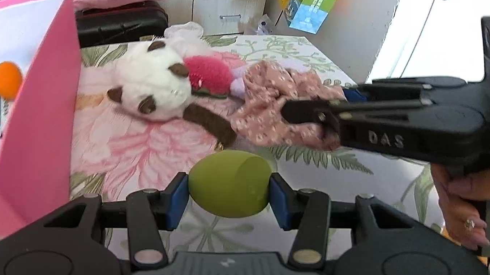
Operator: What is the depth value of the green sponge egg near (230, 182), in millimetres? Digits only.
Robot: 125
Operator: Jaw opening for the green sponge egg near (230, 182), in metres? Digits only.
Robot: 0.041
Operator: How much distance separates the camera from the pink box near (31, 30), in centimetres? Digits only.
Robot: 27.4
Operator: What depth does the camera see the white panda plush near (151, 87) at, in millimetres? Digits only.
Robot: 233
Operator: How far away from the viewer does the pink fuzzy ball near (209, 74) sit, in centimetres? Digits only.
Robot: 28.9
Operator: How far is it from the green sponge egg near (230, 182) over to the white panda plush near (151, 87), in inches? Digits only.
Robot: 5.5
